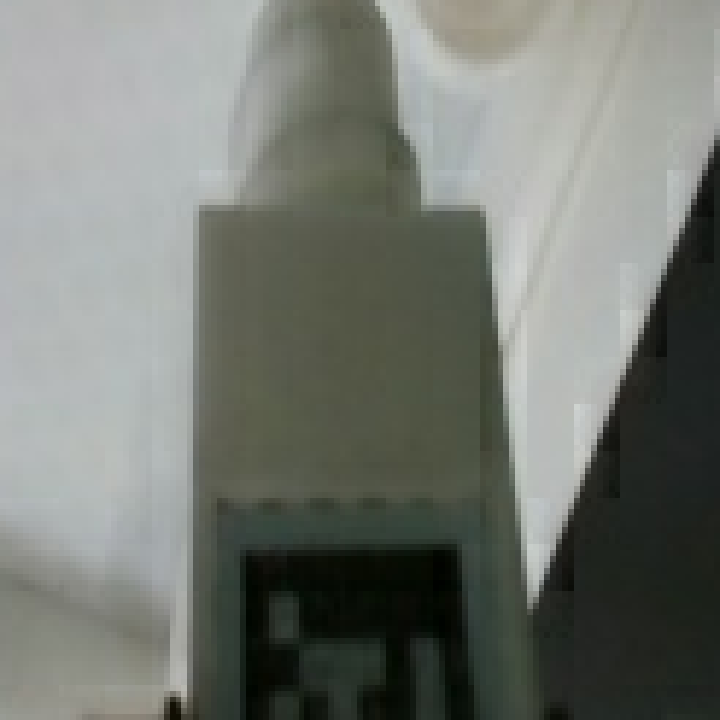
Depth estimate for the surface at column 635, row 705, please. 10.0 inches
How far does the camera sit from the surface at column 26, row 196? 7.3 inches
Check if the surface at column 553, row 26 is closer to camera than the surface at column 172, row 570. yes
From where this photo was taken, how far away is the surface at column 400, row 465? 3.1 inches
